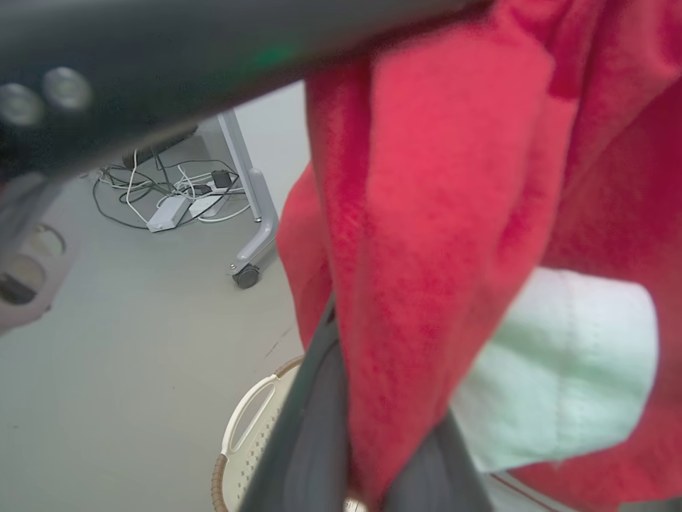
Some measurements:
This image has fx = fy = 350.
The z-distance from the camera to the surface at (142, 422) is 66.3 cm.
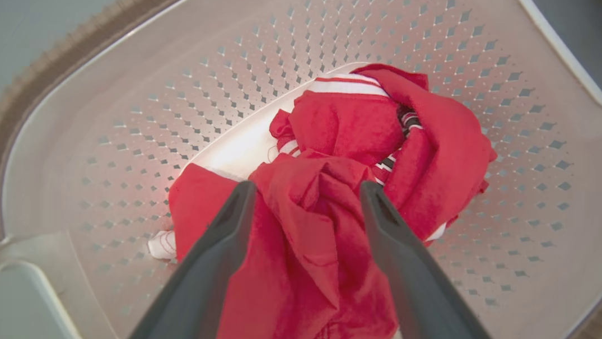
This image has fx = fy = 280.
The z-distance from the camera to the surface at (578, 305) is 11.3 cm.
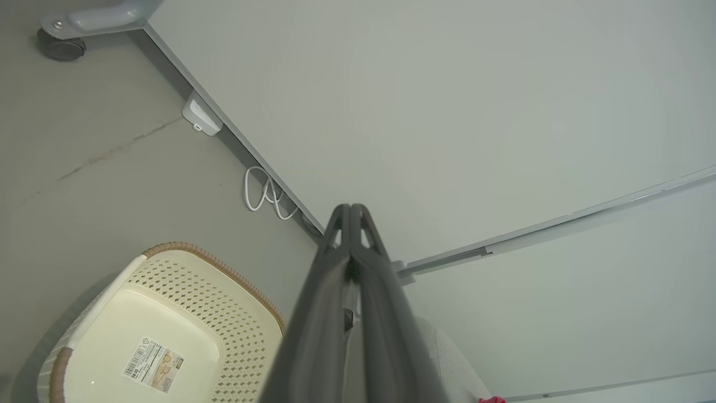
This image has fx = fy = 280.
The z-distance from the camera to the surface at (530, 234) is 80.2 cm.
